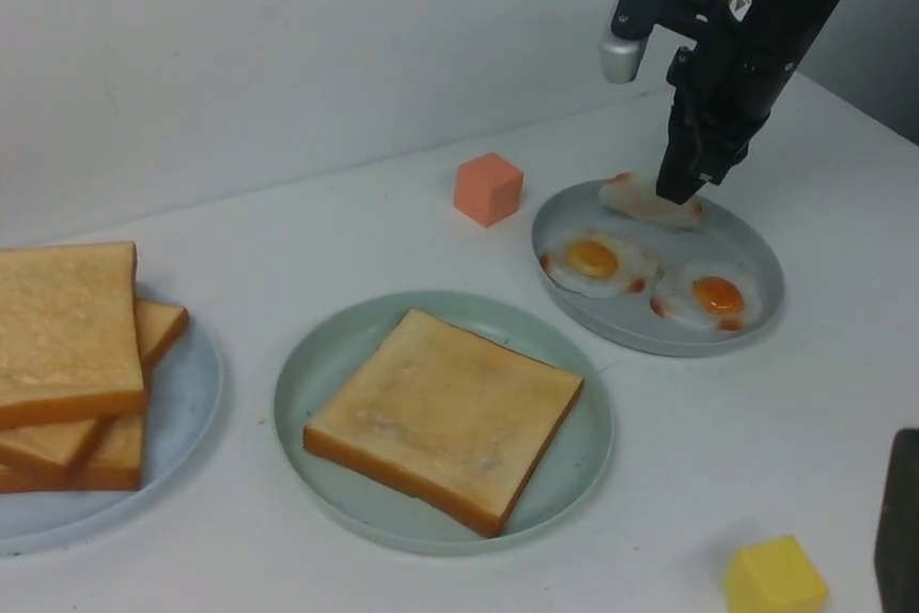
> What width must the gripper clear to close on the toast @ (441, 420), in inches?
Around 4.6 inches
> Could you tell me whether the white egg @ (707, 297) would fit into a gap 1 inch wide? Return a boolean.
False
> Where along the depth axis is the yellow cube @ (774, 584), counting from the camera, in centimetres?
Around 47.9 centimetres
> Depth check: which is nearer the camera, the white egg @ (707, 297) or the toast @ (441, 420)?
The toast
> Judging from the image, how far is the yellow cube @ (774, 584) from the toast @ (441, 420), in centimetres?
Around 19.8 centimetres
